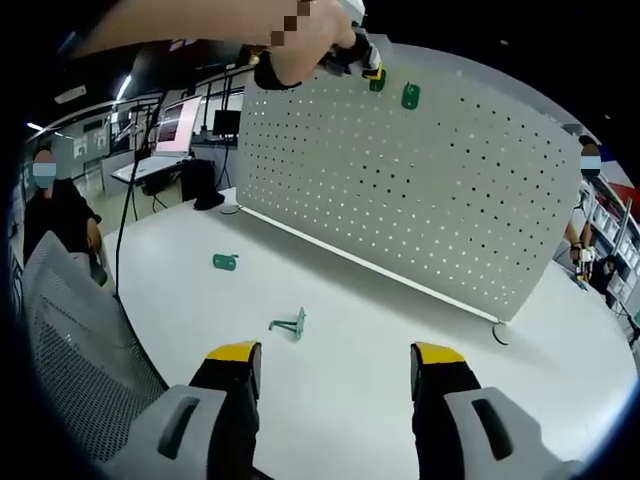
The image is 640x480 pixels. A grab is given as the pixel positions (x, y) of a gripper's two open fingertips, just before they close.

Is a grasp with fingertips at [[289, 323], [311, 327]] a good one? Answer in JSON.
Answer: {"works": true}

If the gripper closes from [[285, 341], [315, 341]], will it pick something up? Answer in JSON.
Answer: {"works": false, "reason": "misses"}

